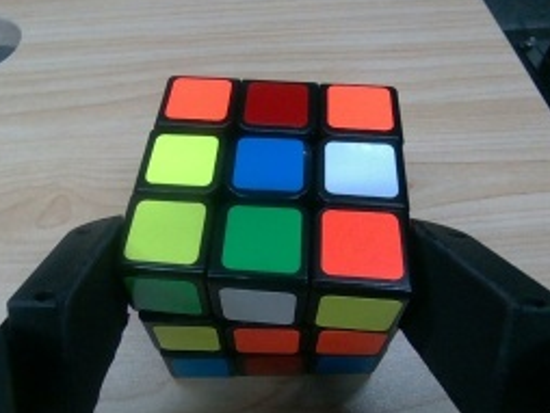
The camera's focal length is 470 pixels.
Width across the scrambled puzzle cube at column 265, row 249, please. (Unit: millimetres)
It measures about 50 millimetres.
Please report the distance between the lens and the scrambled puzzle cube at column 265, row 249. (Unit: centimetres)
I'd say 8.2 centimetres.
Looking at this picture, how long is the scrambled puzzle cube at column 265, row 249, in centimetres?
7.4 centimetres.
